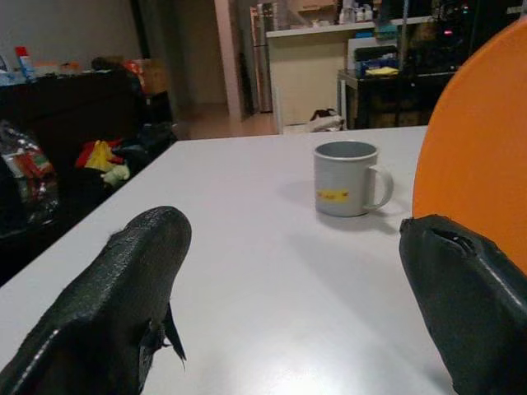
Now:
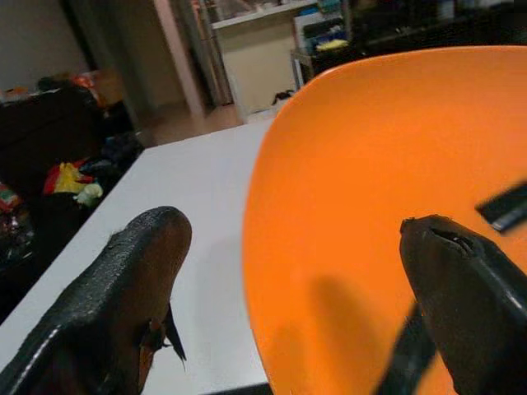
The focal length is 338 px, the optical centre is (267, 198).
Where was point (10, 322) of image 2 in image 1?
[11, 285]
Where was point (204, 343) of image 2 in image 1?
[195, 351]
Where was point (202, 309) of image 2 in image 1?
[201, 314]
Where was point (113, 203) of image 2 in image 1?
[135, 187]
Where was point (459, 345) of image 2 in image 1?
on the gripper
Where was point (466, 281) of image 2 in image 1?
on the gripper
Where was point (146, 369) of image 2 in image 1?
on the gripper
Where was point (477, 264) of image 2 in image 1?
on the gripper
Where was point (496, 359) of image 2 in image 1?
on the gripper
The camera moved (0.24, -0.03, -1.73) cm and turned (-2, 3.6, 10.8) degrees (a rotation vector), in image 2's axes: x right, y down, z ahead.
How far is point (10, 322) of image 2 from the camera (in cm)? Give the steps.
Match in image 1: (11, 285)
Lens distortion: small
Corrected for the turn = (11, 285) rotated by (2, -3.6, -10.8) degrees = (0, 327)
Disparity in x = 0 − 10 = -10 px
Pixels from centre = 0 − 267 = -267 px
Depth = (focal length × move right − pixels from centre × move ahead) / disparity = (338 × 0.24 − (-267) × (-1.73)) / (-10) = (81.12 − 461.91) / (-10) = -380.79 / (-10) = 38.1 cm
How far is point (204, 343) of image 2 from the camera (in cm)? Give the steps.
Match in image 1: (195, 351)
Lens distortion: small
Corrected for the turn = (195, 351) rotated by (2, -3.6, -10.8) degrees = (203, 352)
Disparity in y = 352 − 343 = 9 px, too small to triangulate
Depth by eye ≈ 27.9 cm
